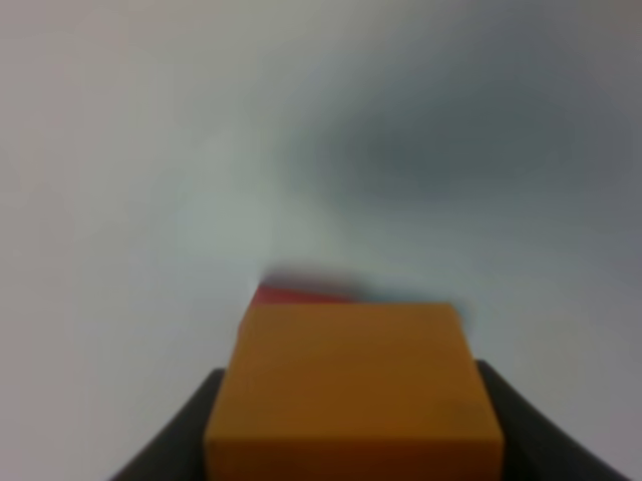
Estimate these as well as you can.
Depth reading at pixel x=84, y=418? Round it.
approximately 0.26 meters
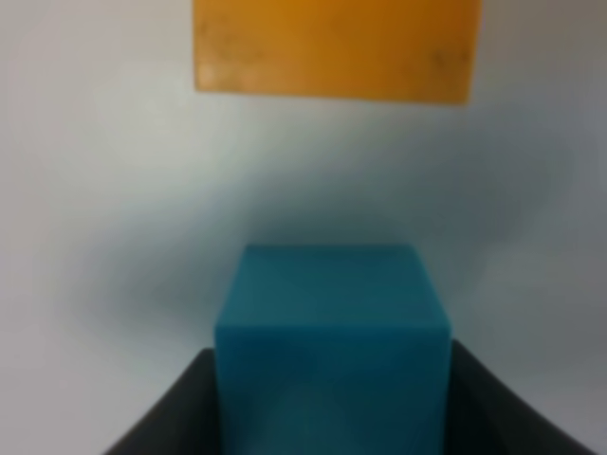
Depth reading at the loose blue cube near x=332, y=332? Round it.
approximately 0.10 meters
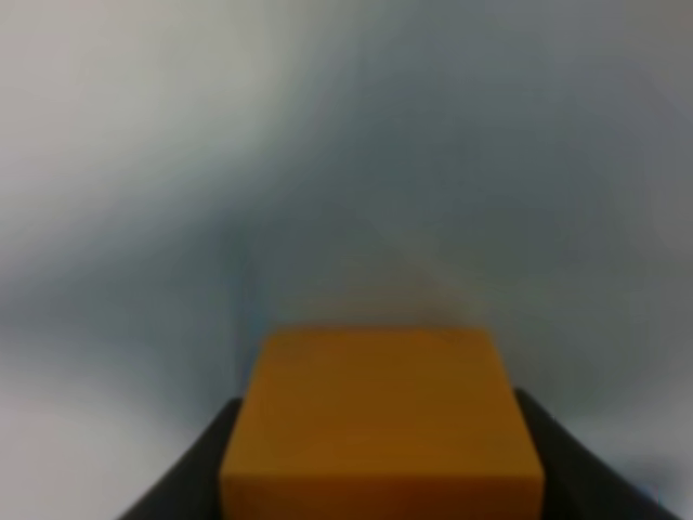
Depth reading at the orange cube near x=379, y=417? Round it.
approximately 0.10 meters
